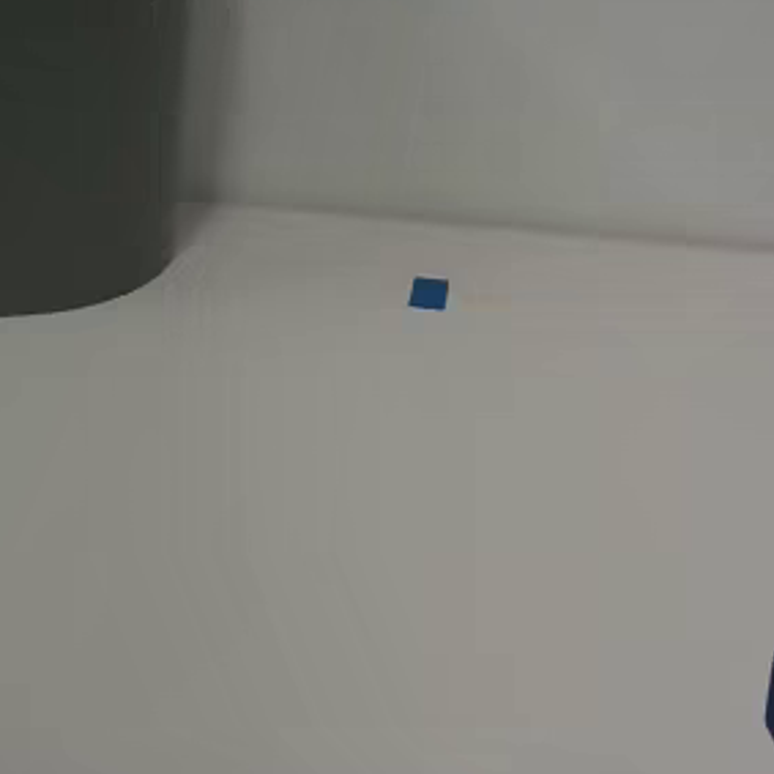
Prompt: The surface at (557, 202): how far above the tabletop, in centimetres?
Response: 1.9 cm

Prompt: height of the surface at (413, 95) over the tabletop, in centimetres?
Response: 7.7 cm

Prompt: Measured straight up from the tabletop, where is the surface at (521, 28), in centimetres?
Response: 12.0 cm

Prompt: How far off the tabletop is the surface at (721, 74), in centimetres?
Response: 10.5 cm

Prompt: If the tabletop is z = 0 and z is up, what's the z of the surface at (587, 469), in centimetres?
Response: 0.0 cm

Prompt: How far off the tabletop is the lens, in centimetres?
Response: 23.3 cm

